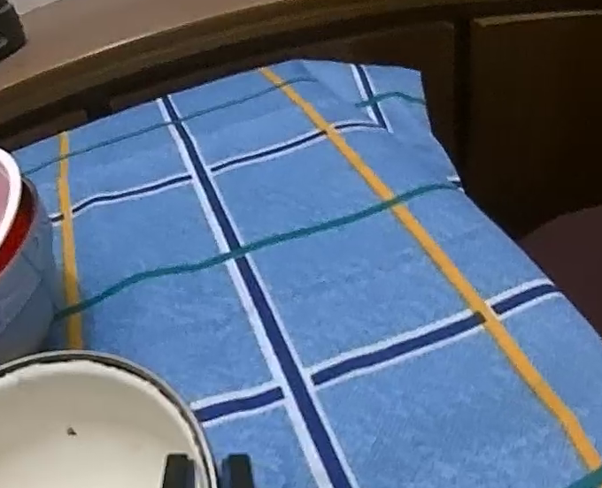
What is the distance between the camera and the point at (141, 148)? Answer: 33.0 cm.
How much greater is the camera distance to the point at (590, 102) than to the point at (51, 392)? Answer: 45.7 cm.
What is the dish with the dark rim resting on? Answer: It appears to rest on a blue cloth patterned with yellow, green, white and navy stripes.
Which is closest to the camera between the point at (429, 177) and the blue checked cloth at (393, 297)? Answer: The blue checked cloth at (393, 297).
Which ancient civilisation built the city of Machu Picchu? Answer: The Inca built Machu Picchu, in what is now Peru.
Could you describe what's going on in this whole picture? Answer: A cloth with crossing stripes in several colours is spread out in front of dark brown wooden furniture. A pale dish with a dark rim sits at the lower left, with part of another rounded container behind it. Two dark gripper tips poke in at the bottom edge.
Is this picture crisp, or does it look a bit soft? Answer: It looks a bit soft, with fine details slightly smeared.
